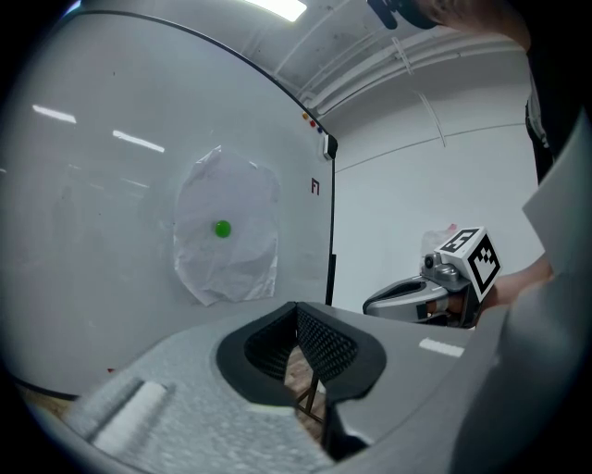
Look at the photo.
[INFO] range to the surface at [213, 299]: 9.0 inches
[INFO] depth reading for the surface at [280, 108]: 14.4 inches
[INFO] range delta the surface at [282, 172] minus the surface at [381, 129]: -34.7 inches
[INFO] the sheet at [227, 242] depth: 10.1 inches
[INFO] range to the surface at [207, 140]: 8.6 inches
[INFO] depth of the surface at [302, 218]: 17.5 inches
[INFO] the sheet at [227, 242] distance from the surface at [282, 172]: 9.7 inches
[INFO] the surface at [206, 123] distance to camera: 8.3 inches
